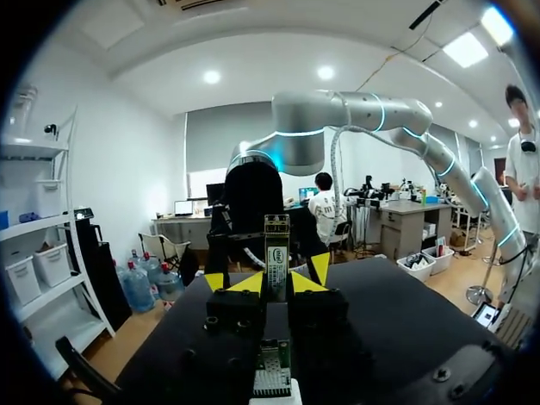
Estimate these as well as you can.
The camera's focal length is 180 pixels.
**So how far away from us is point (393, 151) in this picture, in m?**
It's roughly 2.744 m from the lens.

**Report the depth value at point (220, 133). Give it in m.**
2.922 m, roughly.

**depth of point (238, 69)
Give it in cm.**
Maybe 179.4 cm.

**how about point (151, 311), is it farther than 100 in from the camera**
No

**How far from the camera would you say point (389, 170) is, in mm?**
I'd estimate 2774 mm.

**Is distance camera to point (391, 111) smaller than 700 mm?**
Yes

